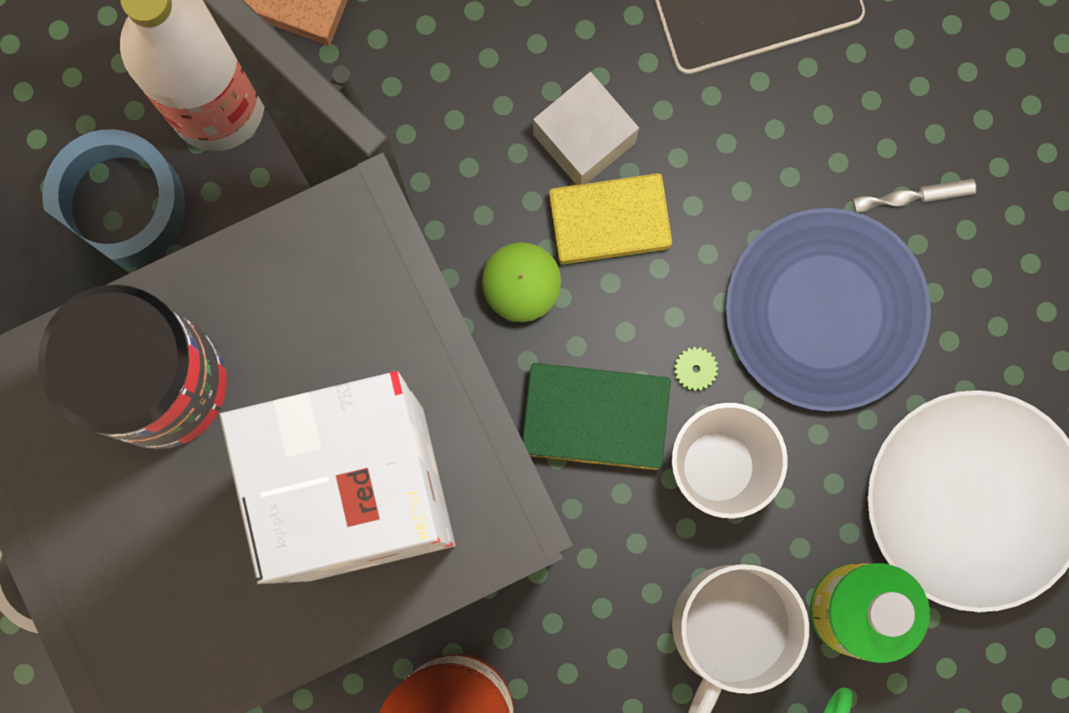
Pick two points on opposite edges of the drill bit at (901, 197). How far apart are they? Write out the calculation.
Physical size ≈ 9.5 cm
Opposite edges: (854, 205), (975, 186)
Apparent size = √((975 − 854)² + (205 − 186)²) = 122 px
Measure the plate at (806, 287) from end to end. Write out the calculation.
Physical size ≈ 15.6 cm
Opposite edges: (756, 237), (901, 381)
Apparent size = √((901 − 756)² + (381 − 237)²) = 204 px
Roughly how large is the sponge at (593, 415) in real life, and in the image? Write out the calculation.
Physical size ≈ 10.6 cm
Opposite edges: (526, 408), (666, 423)
Apparent size = √((666 − 526)² + (423 − 408)²) = 141 px
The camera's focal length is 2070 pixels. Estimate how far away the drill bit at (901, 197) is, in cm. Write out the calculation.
Distance from the camera = focal length × physical size / apparent size = 2070 × 9.5 / 122 = 161.2 cm
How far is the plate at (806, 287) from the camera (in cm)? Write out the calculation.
Distance from the camera = focal length × physical size / apparent size = 2070 × 15.6 / 204 = 158.3 cm
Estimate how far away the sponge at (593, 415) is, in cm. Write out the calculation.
Distance from the camera = focal length × physical size / apparent size = 2070 × 10.6 / 141 = 155.6 cm
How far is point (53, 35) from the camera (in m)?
1.62
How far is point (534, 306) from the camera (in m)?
1.55
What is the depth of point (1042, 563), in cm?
155.5
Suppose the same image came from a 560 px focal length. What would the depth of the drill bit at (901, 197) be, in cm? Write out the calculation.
Distance from the camera = focal length × physical size / apparent size = 560 × 9.5 / 122 = 43.6 cm
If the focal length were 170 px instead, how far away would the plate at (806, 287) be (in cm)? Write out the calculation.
Distance from the camera = focal length × physical size / apparent size = 170 × 15.6 / 204 = 13.0 cm
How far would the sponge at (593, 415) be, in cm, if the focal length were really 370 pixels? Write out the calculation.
Distance from the camera = focal length × physical size / apparent size = 370 × 10.6 / 141 = 27.8 cm
